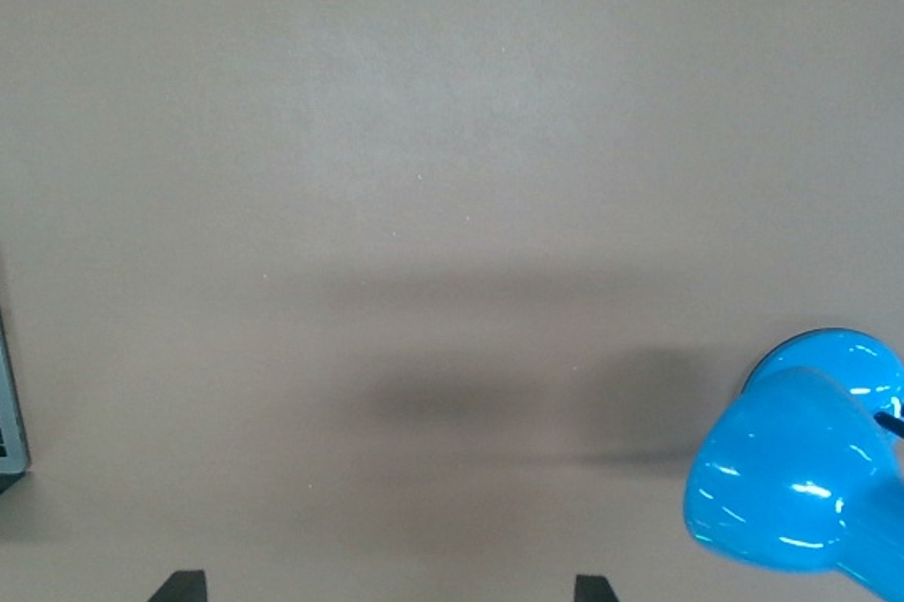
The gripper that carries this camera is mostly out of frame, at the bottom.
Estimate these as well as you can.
the lamp at column 798, row 488 distance along gripper axis - 0.13 m
the lamp at column 798, row 488 lateral side relative to the gripper - right
